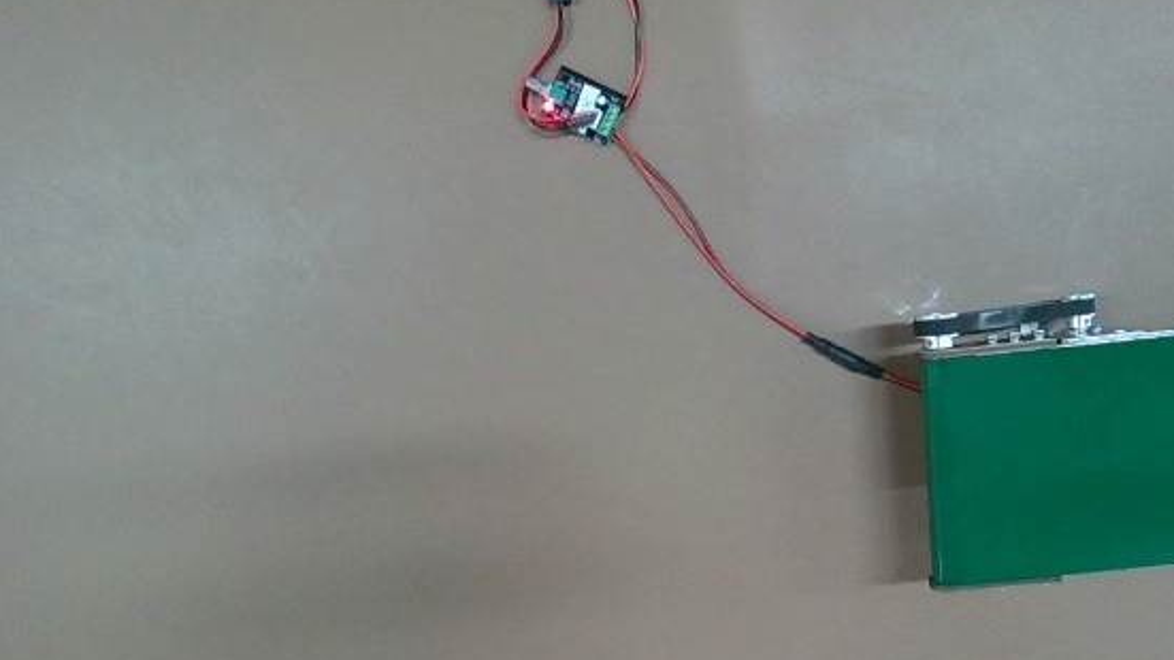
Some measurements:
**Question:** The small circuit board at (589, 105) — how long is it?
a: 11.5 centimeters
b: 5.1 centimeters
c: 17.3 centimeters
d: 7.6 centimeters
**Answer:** b

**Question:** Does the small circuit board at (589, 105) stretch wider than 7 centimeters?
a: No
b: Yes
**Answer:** a

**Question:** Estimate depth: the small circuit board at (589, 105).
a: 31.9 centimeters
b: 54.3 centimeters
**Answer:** b

